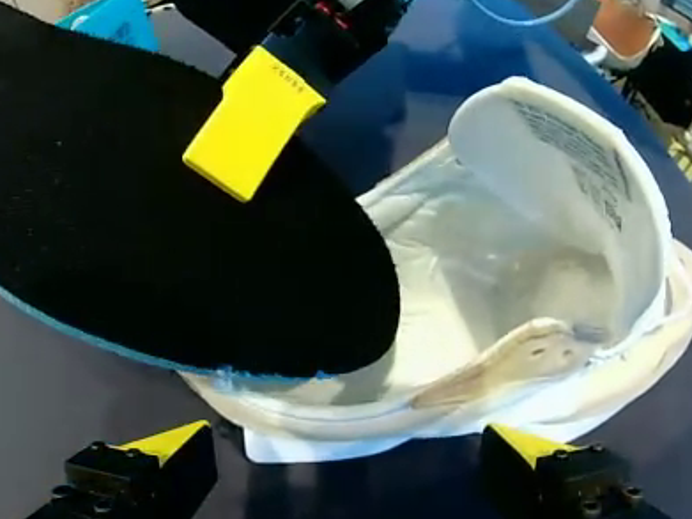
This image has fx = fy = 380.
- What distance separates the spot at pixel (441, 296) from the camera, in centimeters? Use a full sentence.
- The estimated depth of the spot at pixel (441, 296) from the camera is 17.8 centimeters.
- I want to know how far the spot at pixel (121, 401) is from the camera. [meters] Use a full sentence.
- From the lens, the spot at pixel (121, 401) is about 0.196 meters away.
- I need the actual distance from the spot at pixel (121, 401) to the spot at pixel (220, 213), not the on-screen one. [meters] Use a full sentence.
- A straight line from the spot at pixel (121, 401) to the spot at pixel (220, 213) would be 0.187 meters long.
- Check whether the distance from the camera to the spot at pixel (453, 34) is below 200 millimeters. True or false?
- False.
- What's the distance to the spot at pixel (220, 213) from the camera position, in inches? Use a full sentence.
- From the viewpoint of this photo, the spot at pixel (220, 213) is 3.4 inches away.
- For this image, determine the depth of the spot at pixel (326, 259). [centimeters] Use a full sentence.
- Relative to the camera, the spot at pixel (326, 259) sits at a depth of 10.6 centimeters.
